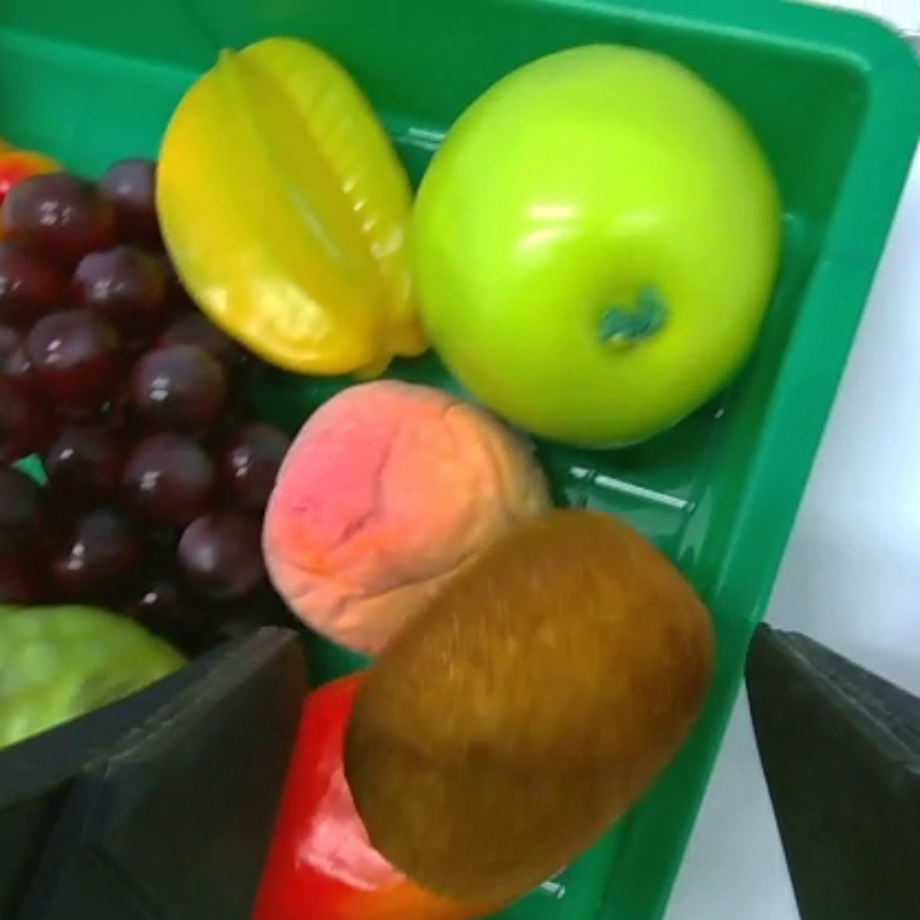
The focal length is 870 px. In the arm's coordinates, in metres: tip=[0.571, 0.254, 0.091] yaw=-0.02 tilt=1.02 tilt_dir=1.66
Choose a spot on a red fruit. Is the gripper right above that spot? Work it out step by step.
Red fruit: at (301, 883)
Spot straight below the gripper: (507, 635)
Gap right in the image ≈ -0.047 m
Gap up in the image ≈ -0.050 m
Image right, in the arm's axes = (cos(yaw), sin(yaw)) = (cos(-0.02), sin(-0.02)) = (1.000, -0.020)
Image up, in the arm's axes = (-sin(yaw), cos(yaw)) = (0.020, 1.000)
Move = gap right × image right + gap up × image up = -0.047 × (1.000, -0.020) + (-0.050) × (0.020, 1.000) = (-0.048, -0.049) m
Target = tip + move = (0.571, 0.254) + (-0.048, -0.049) = (0.523, 0.205) m
Distance to move = √((-0.048)² + (-0.049)²) = 0.069 m
Lined up (within 0.02 m)? 0.069 ≥ 0.02, so no
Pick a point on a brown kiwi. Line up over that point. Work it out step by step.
Brown kiwi: at (530, 693)
Spot straight below the gripper: (507, 635)
Gap right in the image ≈ 0.009 m
Gap up in the image ≈ -0.009 m
Image right, in the arm's axes = (cos(yaw), sin(yaw)) = (cos(-0.02), sin(-0.02)) = (1.000, -0.020)
Image up, in the arm's axes = (-sin(yaw), cos(yaw)) = (0.020, 1.000)
Move = gap right × image right + gap up × image up = 0.009 × (1.000, -0.020) + (-0.009) × (0.020, 1.000) = (0.009, -0.009) m
Target = tip + move = (0.571, 0.254) + (0.009, -0.009) = (0.580, 0.245) m
Distance to move = √(0.009² + (-0.009)²) = 0.013 m
Lined up to begin with (within 0.02 m)? 0.013 < 0.02, so yes
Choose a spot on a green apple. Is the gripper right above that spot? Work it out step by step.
Green apple: at (594, 232)
Spot straight below the gripper: (507, 635)
Gap right in the image ≈ 0.016 m
Gap up in the image ≈ 0.070 m
Image right, in the arm's axes = (cos(yaw), sin(yaw)) = (cos(-0.02), sin(-0.02)) = (1.000, -0.020)
Image up, in the arm's axes = (-sin(yaw), cos(yaw)) = (0.020, 1.000)
Move = gap right × image right + gap up × image up = 0.016 × (1.000, -0.020) + 0.070 × (0.020, 1.000) = (0.017, 0.070) m
Target = tip + move = (0.571, 0.254) + (0.017, 0.070) = (0.588, 0.324) m
Distance to move = √(0.017² + 0.070²) = 0.072 m
Lined up (within 0.02 m)? 0.072 ≥ 0.02, so no
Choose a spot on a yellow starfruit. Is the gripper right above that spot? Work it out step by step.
Yellow starfruit: at (276, 199)
Spot straight below the gripper: (507, 635)
Gap right in the image ≈ -0.061 m
Gap up in the image ≈ 0.101 m
Image right, in the arm's axes = (cos(yaw), sin(yaw)) = (cos(-0.02), sin(-0.02)) = (1.000, -0.020)
Image up, in the arm's axes = (-sin(yaw), cos(yaw)) = (0.020, 1.000)
Move = gap right × image right + gap up × image up = -0.061 × (1.000, -0.020) + 0.101 × (0.020, 1.000) = (-0.059, 0.102) m
Target = tip + move = (0.571, 0.254) + (-0.059, 0.102) = (0.512, 0.356) m
Distance to move = √((-0.059)² + 0.102²) = 0.118 m
Lined up (within 0.02 m)? 0.118 ≥ 0.02, so no
